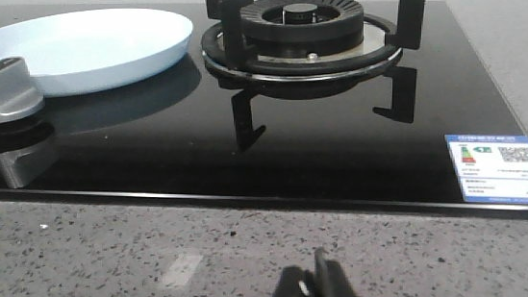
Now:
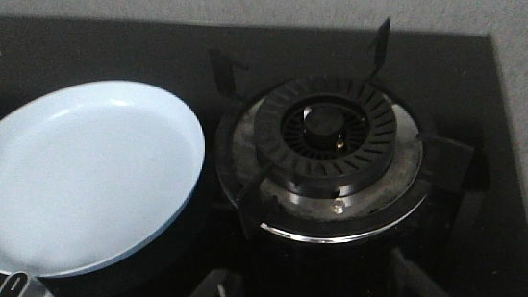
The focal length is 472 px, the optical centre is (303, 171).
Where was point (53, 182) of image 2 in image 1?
[52, 59]
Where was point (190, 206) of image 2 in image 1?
[177, 71]
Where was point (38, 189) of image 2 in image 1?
[38, 61]
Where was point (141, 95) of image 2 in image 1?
[141, 18]
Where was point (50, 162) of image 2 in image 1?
[52, 52]
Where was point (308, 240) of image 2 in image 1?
[284, 80]
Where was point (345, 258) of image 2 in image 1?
[319, 88]
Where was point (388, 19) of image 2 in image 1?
out of view
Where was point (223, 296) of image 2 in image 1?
on the gripper
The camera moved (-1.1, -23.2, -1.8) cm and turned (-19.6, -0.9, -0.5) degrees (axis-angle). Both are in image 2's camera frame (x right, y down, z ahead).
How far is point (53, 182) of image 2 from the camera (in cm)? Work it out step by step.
Same point in image 1: (52, 59)
Lens distortion: small
With the camera's turn undone = (52, 59) rotated by (19.6, 0.9, 0.5) degrees = (24, -136)
Parallax in y = -136 - 182 = -318 px
Pixels from centre = -136 - 171 = -307 px
Depth = (focal length × move down - pixels from centre × move ahead) / parallax = (472 × (-23.2) - (-307) × (-1.8)) / (-318) = (-10950.4 - 552.6) / (-318) = -11503 / (-318) = 36.2 cm
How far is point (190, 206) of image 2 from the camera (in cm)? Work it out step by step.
Same point in image 1: (177, 71)
Lens distortion: small
With the camera's turn undone = (177, 71) rotated by (19.6, 0.9, 0.5) degrees = (169, -119)
Parallax in y = -119 - 206 = -325 px
Pixels from centre = -119 - 171 = -290 px
Depth = (focal length × move down - pixels from centre × move ahead) / parallax = (472 × (-23.2) - (-290) × (-1.8)) / (-325) = (-10950.4 - 522) / (-325) = -11472.4 / (-325) = 35.3 cm
